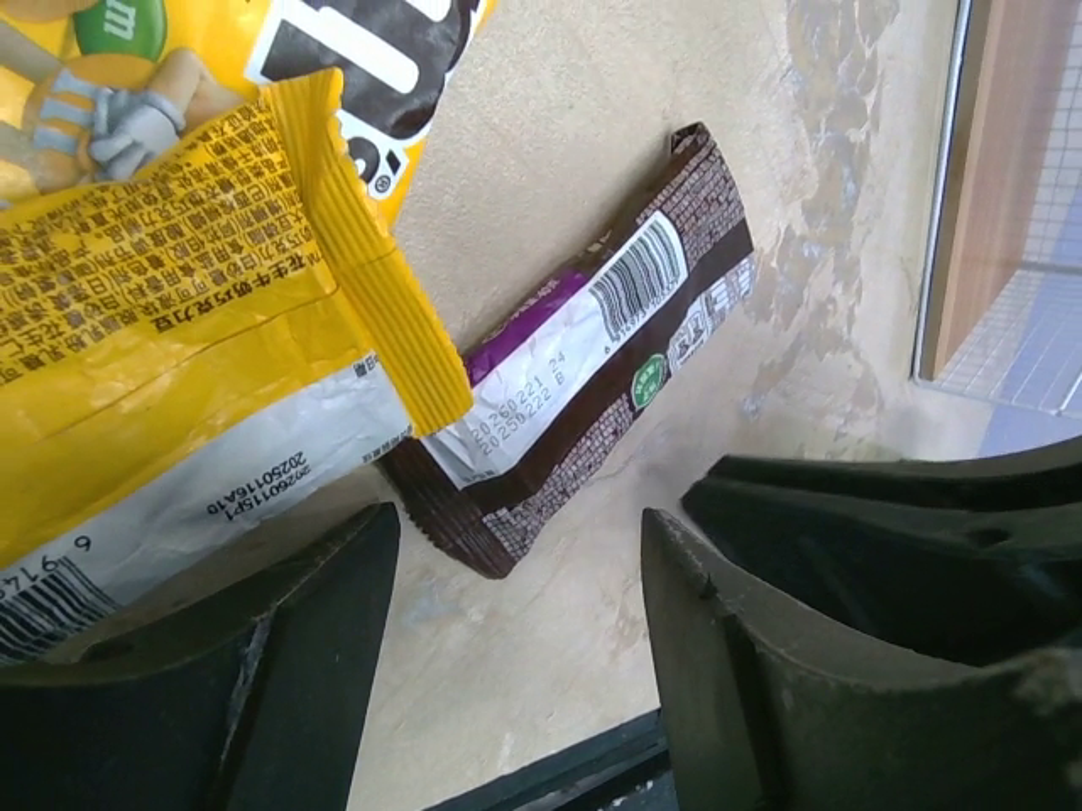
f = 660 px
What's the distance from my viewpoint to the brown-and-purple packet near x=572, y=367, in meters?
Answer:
about 0.160 m
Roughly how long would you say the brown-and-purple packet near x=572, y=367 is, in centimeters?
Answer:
about 12.5 cm
